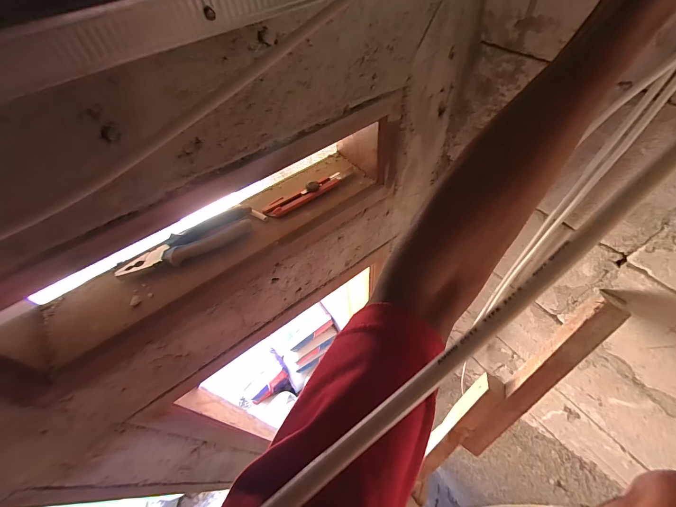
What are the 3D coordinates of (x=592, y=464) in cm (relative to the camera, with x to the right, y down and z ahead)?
(64.3, 53.3, 76.8)

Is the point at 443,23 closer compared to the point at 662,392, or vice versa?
the point at 443,23

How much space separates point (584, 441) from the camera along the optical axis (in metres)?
0.741

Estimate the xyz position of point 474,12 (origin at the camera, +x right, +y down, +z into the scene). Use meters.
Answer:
(0.181, -0.320, 0.403)

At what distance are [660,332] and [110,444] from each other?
91.4 centimetres

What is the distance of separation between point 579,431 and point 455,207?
88.2cm

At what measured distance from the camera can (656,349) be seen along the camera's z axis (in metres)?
0.464

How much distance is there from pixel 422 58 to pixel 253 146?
258 millimetres

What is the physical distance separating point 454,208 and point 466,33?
1.217 ft

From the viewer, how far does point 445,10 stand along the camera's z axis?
1.232 ft

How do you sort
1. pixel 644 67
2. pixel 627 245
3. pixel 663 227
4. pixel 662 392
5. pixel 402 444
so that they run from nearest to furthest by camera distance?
1. pixel 402 444
2. pixel 644 67
3. pixel 663 227
4. pixel 627 245
5. pixel 662 392

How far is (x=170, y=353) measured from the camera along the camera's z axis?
18.55 inches

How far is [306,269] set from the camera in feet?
1.802

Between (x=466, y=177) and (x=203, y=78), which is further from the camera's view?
(x=203, y=78)

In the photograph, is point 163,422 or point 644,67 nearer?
point 644,67

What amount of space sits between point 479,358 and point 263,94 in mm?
939

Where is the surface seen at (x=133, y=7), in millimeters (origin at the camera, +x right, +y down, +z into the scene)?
(-123, -148, 183)

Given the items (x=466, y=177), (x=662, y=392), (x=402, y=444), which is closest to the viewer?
(x=402, y=444)

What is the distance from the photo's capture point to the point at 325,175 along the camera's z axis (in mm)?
537

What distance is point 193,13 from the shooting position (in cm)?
20.1

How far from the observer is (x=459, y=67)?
458 mm

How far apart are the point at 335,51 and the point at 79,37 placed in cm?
22.0

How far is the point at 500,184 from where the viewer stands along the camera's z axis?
0.191 metres
